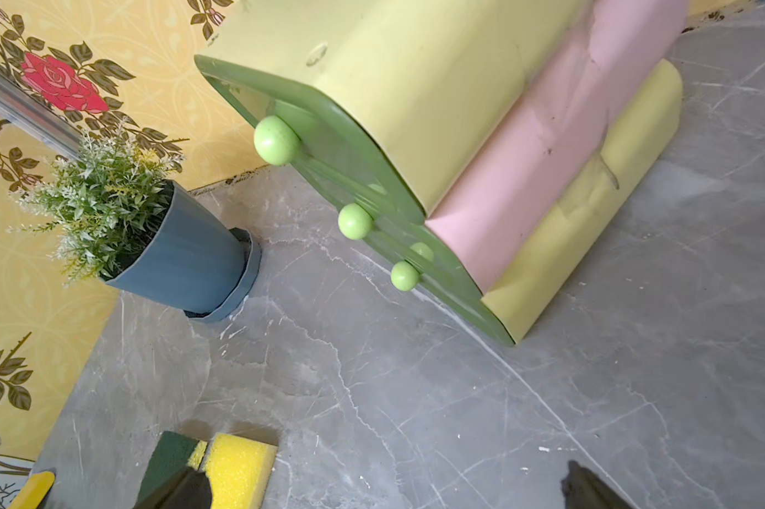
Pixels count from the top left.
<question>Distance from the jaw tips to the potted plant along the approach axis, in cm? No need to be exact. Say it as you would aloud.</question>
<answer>thirty-four centimetres</answer>
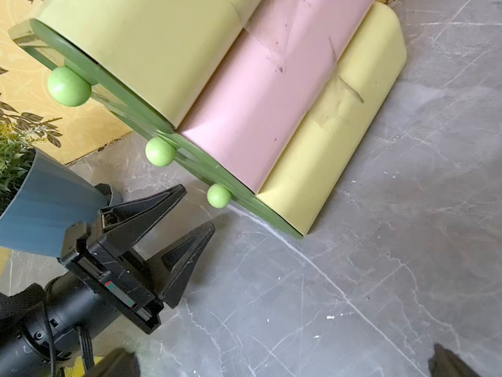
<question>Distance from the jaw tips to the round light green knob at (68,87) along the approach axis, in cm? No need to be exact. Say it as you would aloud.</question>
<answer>fourteen centimetres</answer>
